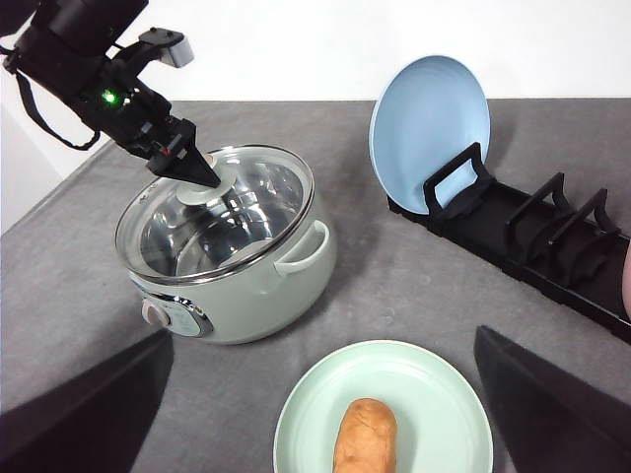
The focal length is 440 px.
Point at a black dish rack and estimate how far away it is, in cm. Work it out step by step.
Position in the image: (542, 229)
Edges: (508, 273), (563, 174)
Apparent size = √((563 − 508)² + (273 − 174)²) = 113 px
Real size ≈ 13.0 cm
Depth = focal length × real size ÷ apparent size = 440 × 13.0 ÷ 113 = 50.6 cm
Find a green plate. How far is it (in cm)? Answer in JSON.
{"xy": [444, 436], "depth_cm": 41.5}
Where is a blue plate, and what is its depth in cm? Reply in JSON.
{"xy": [430, 113], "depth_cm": 59.5}
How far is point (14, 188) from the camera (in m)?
1.475
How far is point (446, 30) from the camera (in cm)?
74.9
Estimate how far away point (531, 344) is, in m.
0.464
